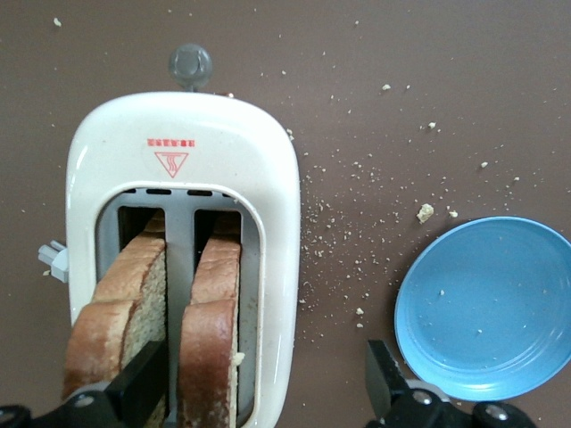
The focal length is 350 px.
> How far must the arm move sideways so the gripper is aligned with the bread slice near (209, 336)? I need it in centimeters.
left by 2.0
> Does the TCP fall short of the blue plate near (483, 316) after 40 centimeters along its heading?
No.
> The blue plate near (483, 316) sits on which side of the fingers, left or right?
right
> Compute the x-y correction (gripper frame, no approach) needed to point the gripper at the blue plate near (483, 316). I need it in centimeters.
right by 21.6, down by 5.9
